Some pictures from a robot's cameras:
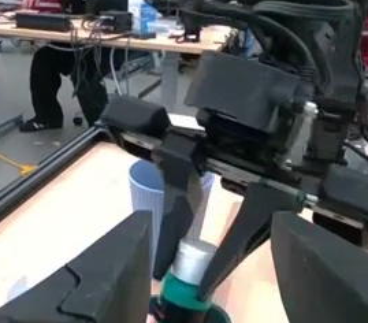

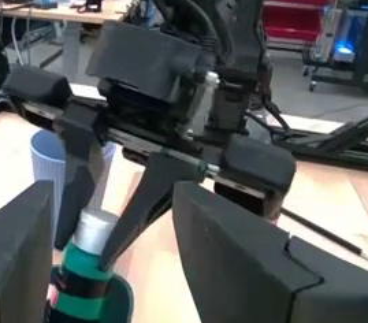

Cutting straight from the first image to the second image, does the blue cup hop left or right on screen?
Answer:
left
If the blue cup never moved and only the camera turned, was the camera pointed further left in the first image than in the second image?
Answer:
yes
